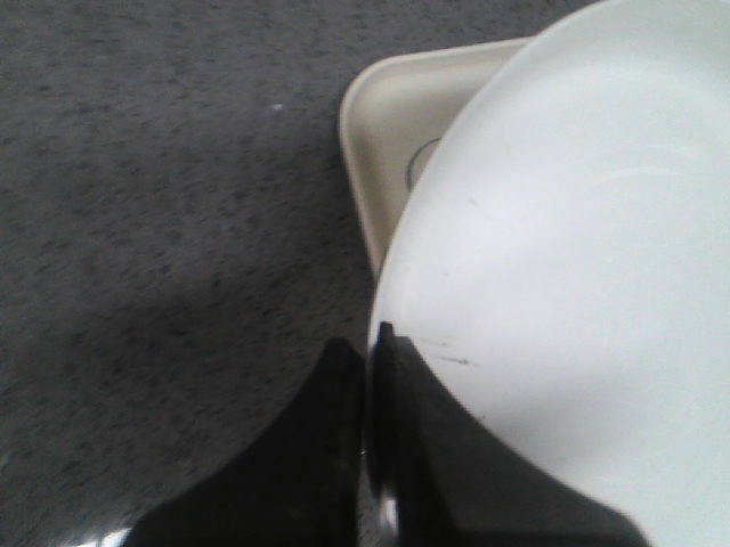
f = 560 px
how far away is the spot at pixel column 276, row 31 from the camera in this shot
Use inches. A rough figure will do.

10 in.

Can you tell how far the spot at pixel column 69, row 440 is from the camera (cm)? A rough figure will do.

20 cm.

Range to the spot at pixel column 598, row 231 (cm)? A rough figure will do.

16 cm.

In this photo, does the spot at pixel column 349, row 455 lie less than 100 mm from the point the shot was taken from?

Yes.

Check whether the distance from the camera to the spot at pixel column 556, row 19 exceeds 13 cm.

Yes.

